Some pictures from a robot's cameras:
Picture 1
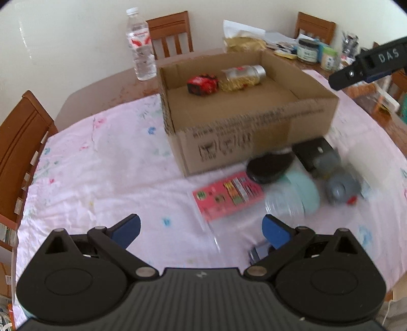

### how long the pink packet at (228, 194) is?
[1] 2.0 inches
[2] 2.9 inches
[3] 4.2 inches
2

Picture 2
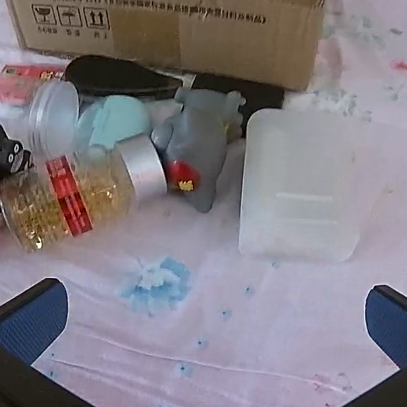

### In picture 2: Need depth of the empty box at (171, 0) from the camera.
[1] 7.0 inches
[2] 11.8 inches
2

